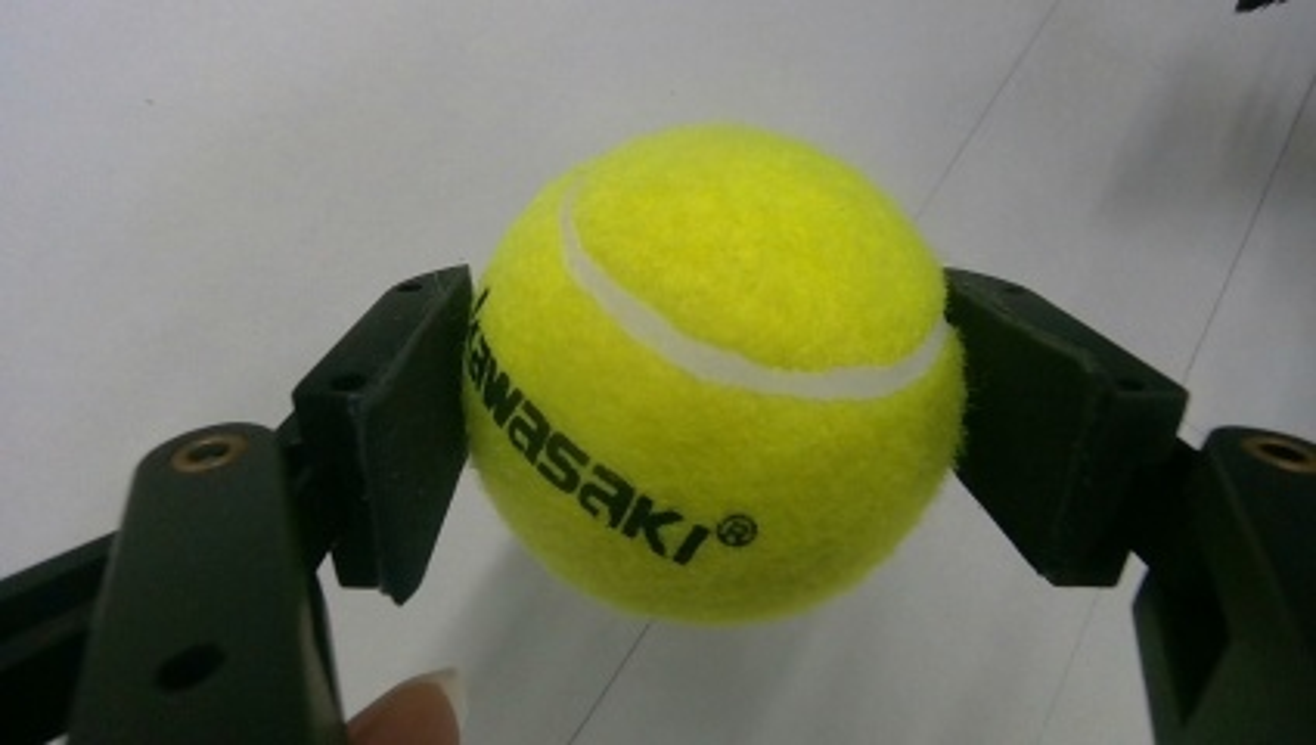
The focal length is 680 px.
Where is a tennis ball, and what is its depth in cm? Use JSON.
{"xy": [715, 380], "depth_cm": 7.8}
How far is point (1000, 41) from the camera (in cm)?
24.0
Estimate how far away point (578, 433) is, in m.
0.082
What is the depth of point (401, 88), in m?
0.194
